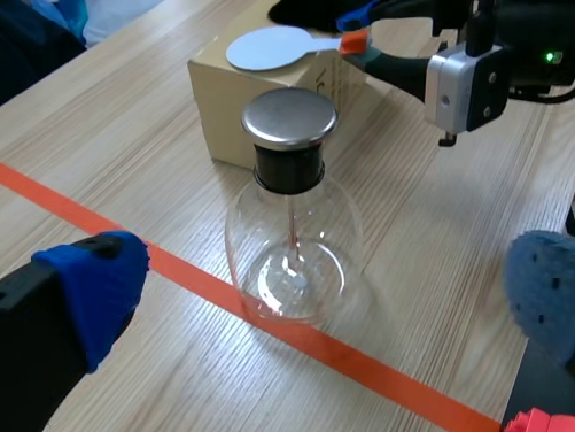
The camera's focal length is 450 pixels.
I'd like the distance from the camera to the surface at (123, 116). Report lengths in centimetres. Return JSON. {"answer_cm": 49.6}
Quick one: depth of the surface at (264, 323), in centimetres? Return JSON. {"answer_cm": 32.4}
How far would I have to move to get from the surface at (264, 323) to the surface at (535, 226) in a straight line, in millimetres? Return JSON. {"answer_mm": 230}
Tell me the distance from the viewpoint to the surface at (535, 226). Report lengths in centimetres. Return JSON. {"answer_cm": 36.0}
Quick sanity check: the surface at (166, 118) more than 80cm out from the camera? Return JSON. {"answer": false}
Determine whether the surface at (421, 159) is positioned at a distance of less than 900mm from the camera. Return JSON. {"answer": true}
